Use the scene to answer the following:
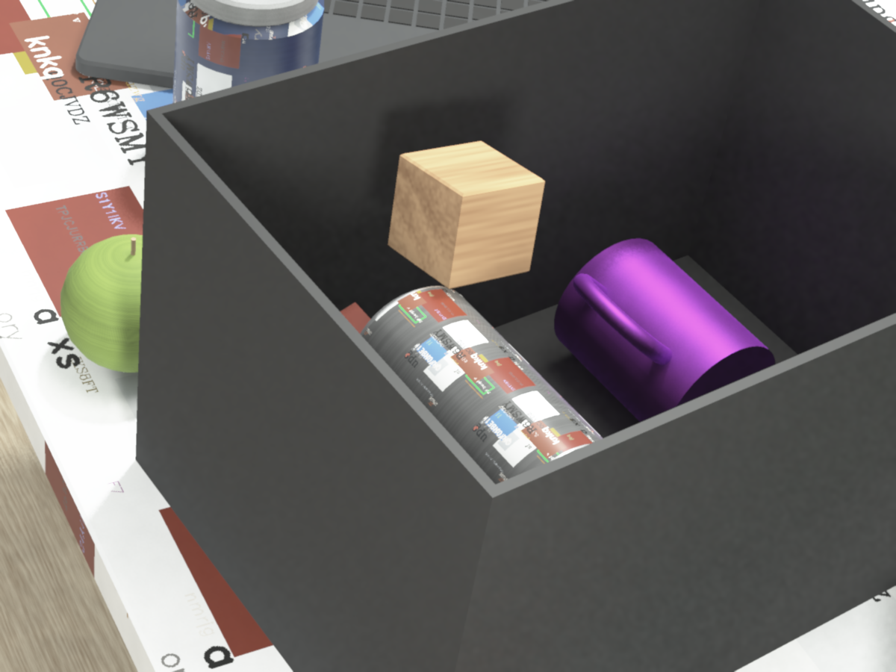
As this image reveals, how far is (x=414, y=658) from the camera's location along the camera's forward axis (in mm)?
772

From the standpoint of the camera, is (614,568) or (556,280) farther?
(556,280)

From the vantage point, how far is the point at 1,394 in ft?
7.148

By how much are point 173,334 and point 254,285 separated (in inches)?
4.02

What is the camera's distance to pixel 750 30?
1.044 m

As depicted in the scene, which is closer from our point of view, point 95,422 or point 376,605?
point 376,605

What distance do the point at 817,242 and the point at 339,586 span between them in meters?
0.385

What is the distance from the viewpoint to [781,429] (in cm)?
78.3

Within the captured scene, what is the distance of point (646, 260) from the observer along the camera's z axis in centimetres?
102.2

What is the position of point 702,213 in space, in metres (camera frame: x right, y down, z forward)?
(0.153, -0.074, 1.128)

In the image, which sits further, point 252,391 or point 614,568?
point 252,391

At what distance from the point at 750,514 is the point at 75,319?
0.373 metres

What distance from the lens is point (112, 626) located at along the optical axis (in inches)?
76.89

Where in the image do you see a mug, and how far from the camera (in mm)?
(652, 331), 991 mm

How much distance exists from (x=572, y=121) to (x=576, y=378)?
149mm

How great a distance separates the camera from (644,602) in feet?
2.654

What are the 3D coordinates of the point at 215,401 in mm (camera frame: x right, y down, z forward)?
(-106, 30, 860)

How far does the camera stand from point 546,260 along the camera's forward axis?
106.7 centimetres
